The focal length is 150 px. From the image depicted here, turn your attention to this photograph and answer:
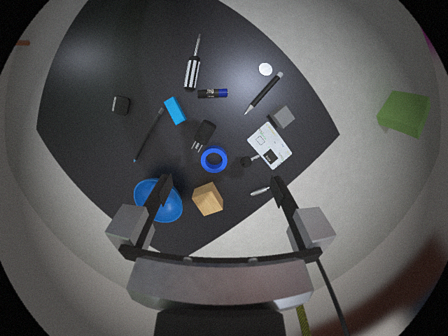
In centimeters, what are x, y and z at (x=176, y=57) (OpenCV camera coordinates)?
(-8.5, -19.6, 20.8)

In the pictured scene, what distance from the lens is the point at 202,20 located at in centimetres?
17.7

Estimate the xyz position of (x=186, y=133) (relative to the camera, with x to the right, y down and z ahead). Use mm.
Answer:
(-71, -63, 269)

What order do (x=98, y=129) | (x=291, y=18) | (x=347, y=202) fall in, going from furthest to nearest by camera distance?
(x=347, y=202) > (x=291, y=18) > (x=98, y=129)

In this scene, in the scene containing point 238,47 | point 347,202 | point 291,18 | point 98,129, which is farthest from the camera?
point 347,202

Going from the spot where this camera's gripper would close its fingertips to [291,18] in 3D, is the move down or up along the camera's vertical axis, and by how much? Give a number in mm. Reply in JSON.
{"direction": "up", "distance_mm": 1014}

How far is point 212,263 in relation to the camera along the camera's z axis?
66 millimetres

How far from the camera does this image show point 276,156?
288mm

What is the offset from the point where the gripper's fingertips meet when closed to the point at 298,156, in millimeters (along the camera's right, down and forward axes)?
(159, -36, 135)

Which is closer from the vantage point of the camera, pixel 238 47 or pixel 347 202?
pixel 238 47

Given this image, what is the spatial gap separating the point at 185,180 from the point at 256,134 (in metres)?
0.172

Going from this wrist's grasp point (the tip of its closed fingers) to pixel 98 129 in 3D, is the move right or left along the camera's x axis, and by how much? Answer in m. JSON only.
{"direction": "left", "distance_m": 0.287}

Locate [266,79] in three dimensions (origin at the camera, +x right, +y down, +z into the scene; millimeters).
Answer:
(75, -157, 228)

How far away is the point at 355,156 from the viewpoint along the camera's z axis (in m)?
0.987

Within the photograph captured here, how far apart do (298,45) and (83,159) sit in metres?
1.222

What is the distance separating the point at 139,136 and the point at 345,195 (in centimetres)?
171.3

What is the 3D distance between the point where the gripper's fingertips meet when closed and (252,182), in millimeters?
171

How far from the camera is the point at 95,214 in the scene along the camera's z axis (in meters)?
1.252

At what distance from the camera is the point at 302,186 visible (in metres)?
1.101

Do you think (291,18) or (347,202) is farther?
(347,202)

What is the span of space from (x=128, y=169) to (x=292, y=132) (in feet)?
1.180

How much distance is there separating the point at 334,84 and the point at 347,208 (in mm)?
1296

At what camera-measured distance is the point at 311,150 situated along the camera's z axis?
28.3 centimetres

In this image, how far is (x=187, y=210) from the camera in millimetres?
342

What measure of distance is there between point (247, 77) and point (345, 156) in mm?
1248

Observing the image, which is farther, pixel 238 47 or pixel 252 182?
pixel 252 182

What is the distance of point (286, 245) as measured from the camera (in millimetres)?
1419
